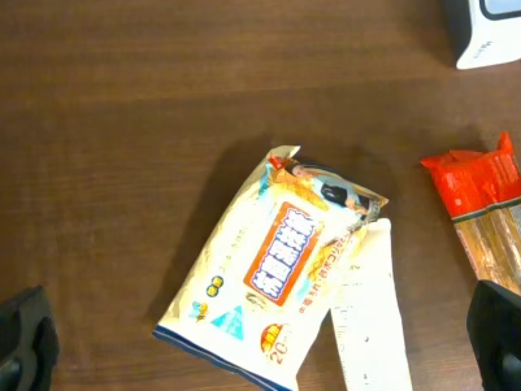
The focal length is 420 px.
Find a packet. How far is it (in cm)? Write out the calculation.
Position in the image: (250, 307)
Edges: (221, 367), (318, 167)
Size in pixels = √((318 − 221)² + (367 − 167)²) = 222 px
Physical size ≈ 19.5 cm
Distance = focal length × physical size / size in pixels = 420 × 19.5 / 222 = 36.9 cm
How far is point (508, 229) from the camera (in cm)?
39.3
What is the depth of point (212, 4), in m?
0.471
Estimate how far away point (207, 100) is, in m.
0.445
